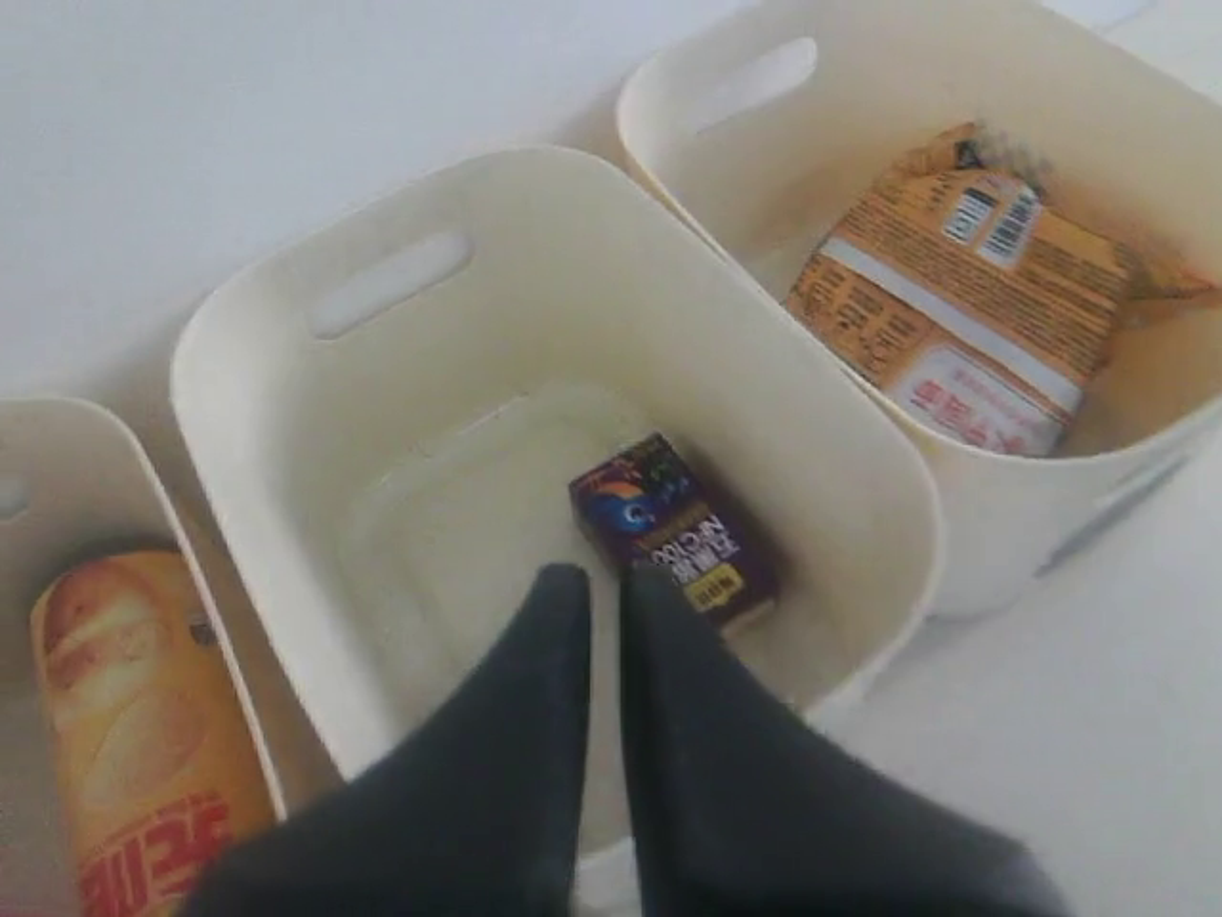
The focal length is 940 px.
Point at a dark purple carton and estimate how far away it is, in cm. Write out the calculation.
Position in the image: (642, 505)
Opposite edges: (603, 464), (751, 618)
Size in the image = sqrt((751 - 603)^2 + (618 - 464)^2) = 214 px
Physical size ≈ 8.9 cm
Distance from the camera = focal length * physical size / size in the image = 940 * 8.9 / 214 = 39.1 cm
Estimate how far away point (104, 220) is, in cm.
28.6
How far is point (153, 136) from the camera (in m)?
0.280
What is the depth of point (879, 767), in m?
0.352
